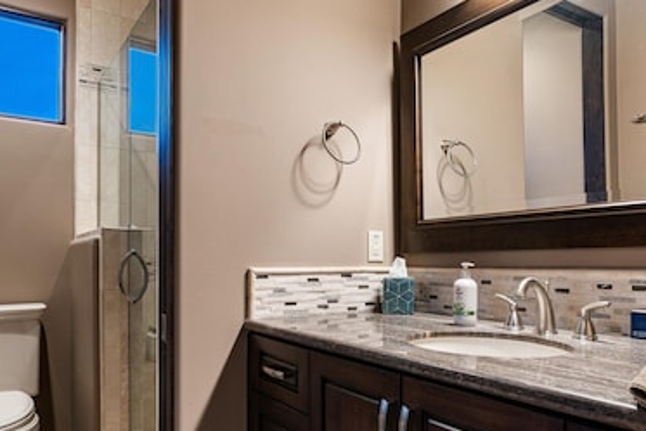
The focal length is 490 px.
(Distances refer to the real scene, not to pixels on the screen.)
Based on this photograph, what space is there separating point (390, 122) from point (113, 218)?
4.80 ft

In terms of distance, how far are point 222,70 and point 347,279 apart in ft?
2.64

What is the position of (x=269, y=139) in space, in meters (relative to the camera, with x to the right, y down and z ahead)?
(-0.17, -0.24, 1.66)

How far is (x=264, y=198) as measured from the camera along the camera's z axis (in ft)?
5.36

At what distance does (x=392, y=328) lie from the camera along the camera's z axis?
139 cm

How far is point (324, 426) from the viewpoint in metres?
1.17

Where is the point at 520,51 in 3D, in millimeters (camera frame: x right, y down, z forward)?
(623, -510, 1515)

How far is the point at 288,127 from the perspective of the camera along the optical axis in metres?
1.70

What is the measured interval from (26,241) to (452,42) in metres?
2.39

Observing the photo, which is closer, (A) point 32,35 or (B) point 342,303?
(B) point 342,303

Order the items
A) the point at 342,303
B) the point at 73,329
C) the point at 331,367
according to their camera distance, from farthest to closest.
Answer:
the point at 73,329 → the point at 342,303 → the point at 331,367

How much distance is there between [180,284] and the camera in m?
1.48

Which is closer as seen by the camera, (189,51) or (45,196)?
(189,51)

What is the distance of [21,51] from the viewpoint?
9.87 feet

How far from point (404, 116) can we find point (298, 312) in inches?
33.9

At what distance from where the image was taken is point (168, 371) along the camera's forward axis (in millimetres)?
1487

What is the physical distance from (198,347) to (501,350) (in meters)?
0.90

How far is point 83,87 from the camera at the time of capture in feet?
9.61

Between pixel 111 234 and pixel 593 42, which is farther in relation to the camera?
pixel 111 234

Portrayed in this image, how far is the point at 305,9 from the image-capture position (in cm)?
177

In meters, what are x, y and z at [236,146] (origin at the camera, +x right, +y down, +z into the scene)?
(-0.27, -0.21, 1.60)

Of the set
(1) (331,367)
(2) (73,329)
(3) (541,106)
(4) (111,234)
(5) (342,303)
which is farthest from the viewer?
(2) (73,329)

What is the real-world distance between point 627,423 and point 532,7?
1.30 metres
